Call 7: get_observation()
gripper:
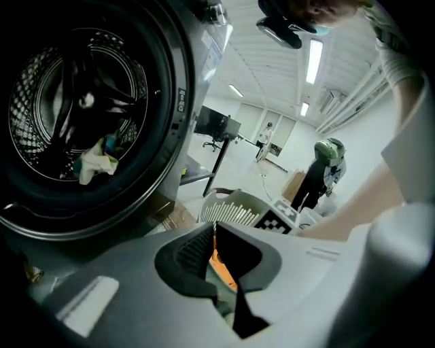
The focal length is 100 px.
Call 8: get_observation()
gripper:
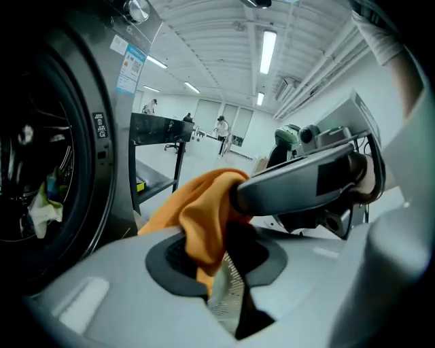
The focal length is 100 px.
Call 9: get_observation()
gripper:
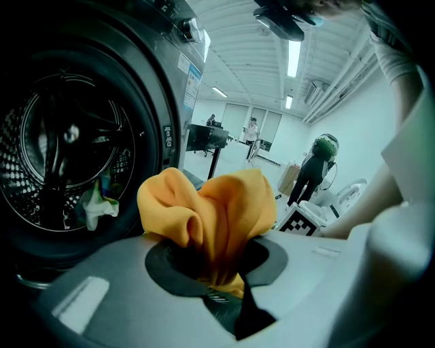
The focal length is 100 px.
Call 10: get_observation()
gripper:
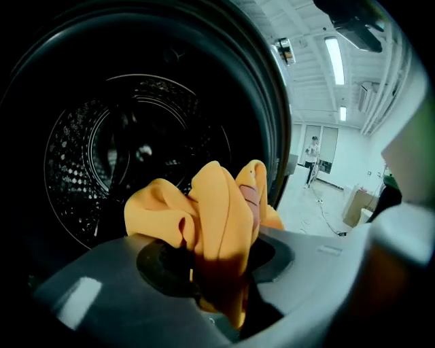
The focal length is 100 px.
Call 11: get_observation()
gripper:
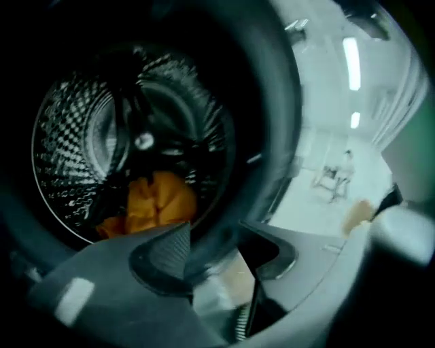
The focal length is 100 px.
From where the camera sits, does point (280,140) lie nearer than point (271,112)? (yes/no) No
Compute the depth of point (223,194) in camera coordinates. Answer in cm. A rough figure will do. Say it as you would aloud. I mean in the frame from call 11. Twenty-three centimetres
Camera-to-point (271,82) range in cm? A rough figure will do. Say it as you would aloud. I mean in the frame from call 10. Ten centimetres
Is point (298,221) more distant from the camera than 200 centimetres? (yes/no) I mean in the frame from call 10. No
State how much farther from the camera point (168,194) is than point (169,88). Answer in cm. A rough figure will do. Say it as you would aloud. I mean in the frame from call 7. Twenty-one centimetres
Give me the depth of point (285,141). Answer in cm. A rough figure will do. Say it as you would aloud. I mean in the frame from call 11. Thirteen centimetres
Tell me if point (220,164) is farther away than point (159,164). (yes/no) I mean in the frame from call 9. Yes
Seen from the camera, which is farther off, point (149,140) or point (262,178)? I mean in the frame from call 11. Point (149,140)
